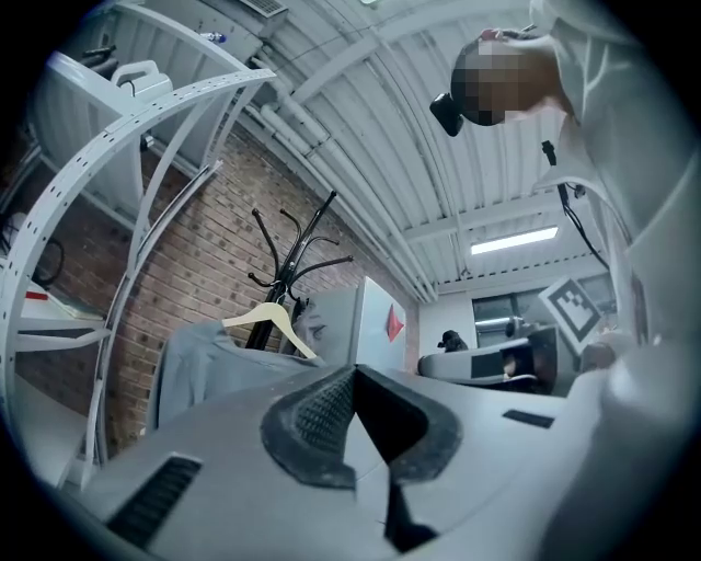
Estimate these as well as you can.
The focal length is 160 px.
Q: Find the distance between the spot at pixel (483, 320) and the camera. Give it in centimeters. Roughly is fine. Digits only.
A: 284
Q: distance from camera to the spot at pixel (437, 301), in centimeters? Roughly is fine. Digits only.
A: 344
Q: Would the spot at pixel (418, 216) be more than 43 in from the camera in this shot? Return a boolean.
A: True
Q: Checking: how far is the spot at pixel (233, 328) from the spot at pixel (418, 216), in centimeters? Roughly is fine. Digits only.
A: 230
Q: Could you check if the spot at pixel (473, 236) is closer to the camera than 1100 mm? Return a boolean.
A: False
